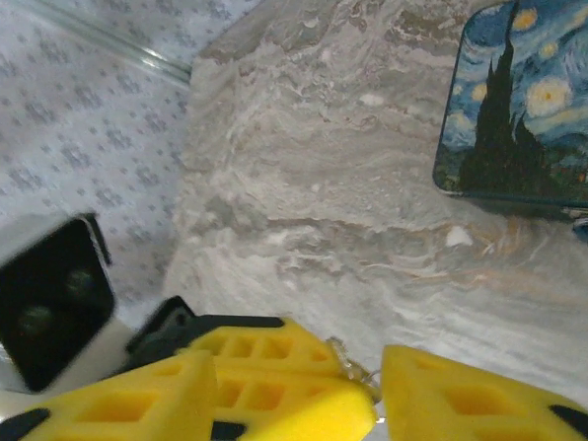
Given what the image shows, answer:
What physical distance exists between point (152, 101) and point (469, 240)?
0.69 meters

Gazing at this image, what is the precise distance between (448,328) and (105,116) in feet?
2.26

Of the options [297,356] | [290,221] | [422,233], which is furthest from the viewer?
[290,221]

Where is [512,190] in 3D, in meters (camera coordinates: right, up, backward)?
(0.126, 0.017, -0.221)

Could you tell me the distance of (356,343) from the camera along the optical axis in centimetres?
36.7

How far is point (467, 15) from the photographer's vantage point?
0.35 m

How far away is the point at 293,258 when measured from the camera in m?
0.45

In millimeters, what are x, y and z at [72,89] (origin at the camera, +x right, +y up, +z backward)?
(-395, 234, -682)

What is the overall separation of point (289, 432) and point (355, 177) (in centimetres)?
32.8

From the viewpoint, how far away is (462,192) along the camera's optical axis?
24.3 cm

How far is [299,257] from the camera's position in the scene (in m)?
0.45

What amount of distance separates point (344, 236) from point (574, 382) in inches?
8.71

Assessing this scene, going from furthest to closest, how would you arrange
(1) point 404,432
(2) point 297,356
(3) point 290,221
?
(3) point 290,221 → (2) point 297,356 → (1) point 404,432

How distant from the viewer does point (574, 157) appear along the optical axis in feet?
0.66

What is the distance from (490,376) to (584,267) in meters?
0.23

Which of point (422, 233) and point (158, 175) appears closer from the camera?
point (422, 233)

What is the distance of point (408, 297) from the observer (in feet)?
1.10

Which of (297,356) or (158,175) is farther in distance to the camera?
(158,175)

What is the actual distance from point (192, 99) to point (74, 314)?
0.68 meters

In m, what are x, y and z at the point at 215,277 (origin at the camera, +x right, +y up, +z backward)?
(-0.115, -0.084, -0.564)

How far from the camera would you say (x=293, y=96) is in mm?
512

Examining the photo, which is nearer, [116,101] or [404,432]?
[404,432]

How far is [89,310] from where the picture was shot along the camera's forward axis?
0.439 feet
